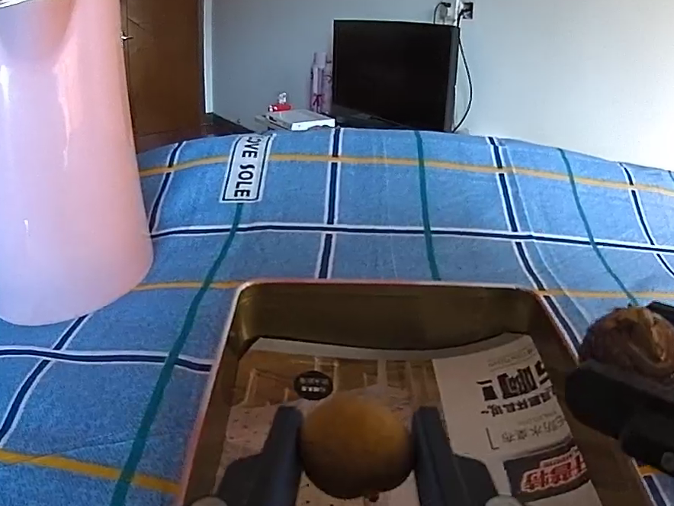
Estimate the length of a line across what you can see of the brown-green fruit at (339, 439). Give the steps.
True size ≈ 2.6 cm
Edge pixels: (300, 438), (412, 443)
Size in pixels = √((412 - 300)² + (443 - 438)²) = 112 px
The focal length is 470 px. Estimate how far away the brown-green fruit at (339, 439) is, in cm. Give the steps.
Distance = focal length · true size / size in pixels = 470 · 2.6 / 112 = 10.9 cm
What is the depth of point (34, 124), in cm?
20.2
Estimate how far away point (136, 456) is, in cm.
18.0
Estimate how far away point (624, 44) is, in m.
1.071
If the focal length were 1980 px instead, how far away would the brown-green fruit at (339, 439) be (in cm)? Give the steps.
Distance = focal length · true size / size in pixels = 1980 · 2.6 / 112 = 46.0 cm
